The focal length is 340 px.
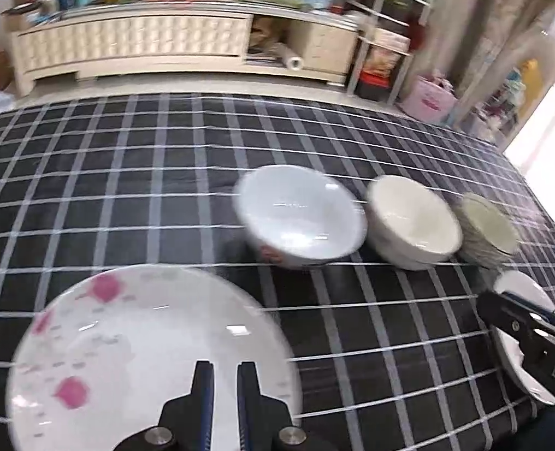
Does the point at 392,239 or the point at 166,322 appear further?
the point at 392,239

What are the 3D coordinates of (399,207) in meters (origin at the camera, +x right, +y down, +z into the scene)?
(0.144, -0.025, 0.378)

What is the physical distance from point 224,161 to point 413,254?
244mm

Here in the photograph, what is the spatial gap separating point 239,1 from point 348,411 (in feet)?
5.569

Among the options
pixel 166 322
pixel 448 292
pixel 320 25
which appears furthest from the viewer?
pixel 320 25

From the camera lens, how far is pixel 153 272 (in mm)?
229

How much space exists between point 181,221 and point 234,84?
1450mm

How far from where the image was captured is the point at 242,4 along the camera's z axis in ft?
4.436

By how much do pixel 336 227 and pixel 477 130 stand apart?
90.59 inches

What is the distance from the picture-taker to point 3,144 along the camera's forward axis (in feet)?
1.178

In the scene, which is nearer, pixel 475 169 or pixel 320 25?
pixel 475 169

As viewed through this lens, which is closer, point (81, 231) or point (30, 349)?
point (30, 349)

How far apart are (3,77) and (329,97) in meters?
1.814

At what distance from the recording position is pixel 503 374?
29.3cm

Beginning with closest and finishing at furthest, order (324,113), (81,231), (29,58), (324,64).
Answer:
(81,231) → (324,113) → (29,58) → (324,64)

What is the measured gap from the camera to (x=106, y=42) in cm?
127.7

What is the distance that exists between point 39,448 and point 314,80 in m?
2.034

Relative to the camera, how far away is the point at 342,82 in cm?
185.3

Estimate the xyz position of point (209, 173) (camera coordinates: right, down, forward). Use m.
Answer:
(-0.078, -0.063, 0.387)

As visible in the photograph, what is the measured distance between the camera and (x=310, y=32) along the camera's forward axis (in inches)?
62.33

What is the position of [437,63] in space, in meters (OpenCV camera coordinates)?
(1.017, -1.036, 1.742)

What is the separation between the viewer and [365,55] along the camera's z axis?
167.5cm

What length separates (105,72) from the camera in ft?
4.526
